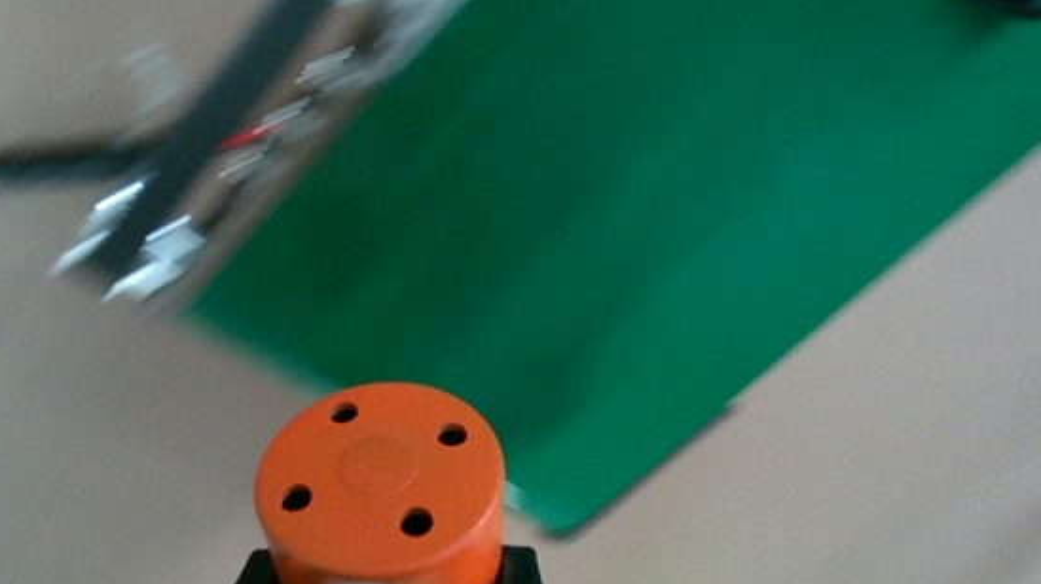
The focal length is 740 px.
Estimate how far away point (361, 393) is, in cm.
14.5
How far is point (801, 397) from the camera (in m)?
0.339
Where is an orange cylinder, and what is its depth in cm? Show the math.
Pixel: (382, 480)
Edges: (277, 569), (497, 569)
Size in the image = 497 - 277 = 220 px
True size ≈ 3.9 cm
Depth = focal length × true size / size in the image = 740 × 3.9 / 220 = 13.1 cm
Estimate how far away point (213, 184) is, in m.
0.172
